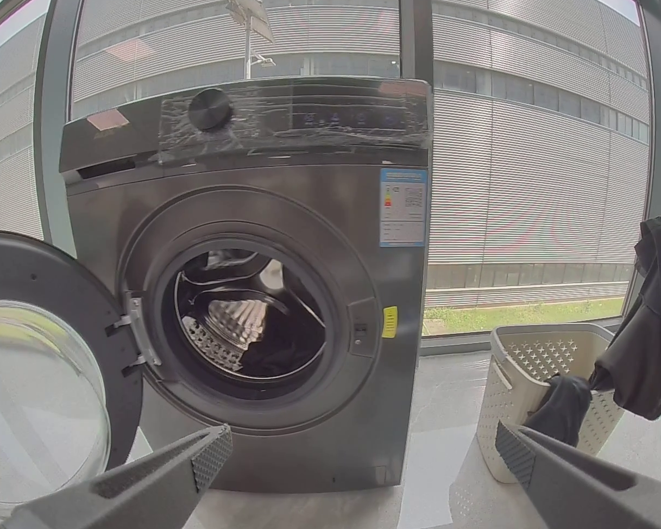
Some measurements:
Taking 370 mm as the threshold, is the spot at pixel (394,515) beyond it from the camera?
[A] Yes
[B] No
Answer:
A
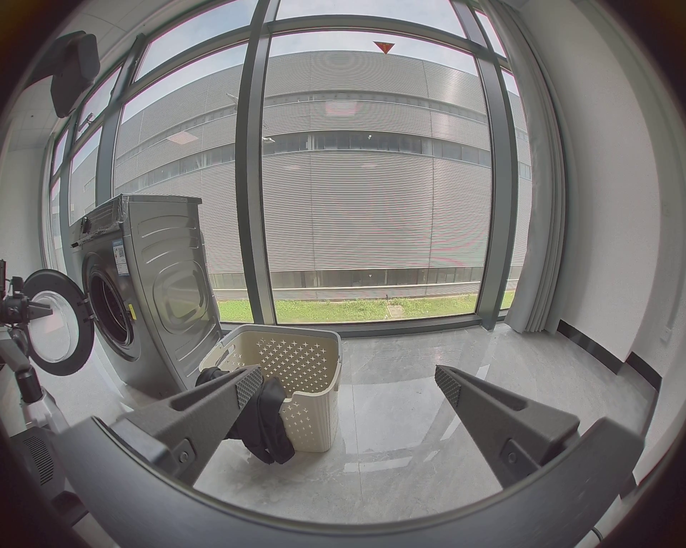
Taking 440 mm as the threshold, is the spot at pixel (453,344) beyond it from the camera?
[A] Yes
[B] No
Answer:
A
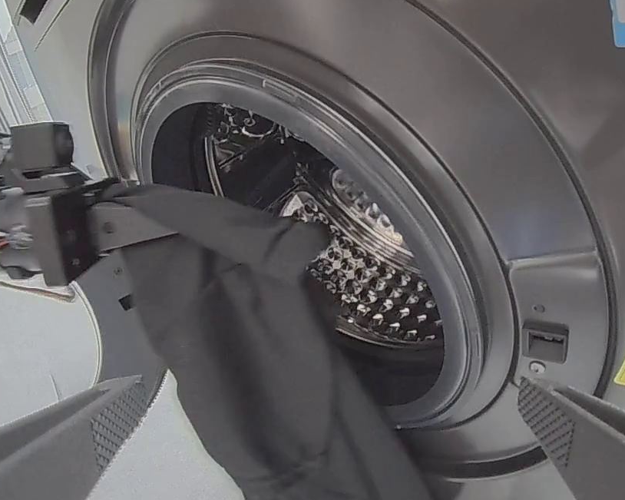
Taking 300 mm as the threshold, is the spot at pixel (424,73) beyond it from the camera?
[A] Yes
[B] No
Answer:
B
